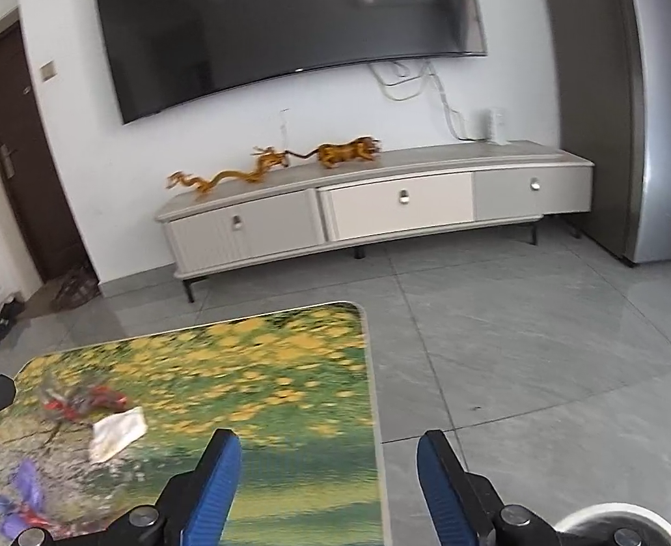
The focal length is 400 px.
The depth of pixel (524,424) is 80 centimetres.
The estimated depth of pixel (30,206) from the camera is 223 centimetres.
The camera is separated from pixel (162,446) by 34 centimetres.
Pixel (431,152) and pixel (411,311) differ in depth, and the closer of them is pixel (411,311).
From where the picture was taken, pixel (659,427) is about 68 centimetres away.
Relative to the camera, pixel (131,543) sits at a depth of 6 centimetres.
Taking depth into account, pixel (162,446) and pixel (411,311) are 105 centimetres apart.
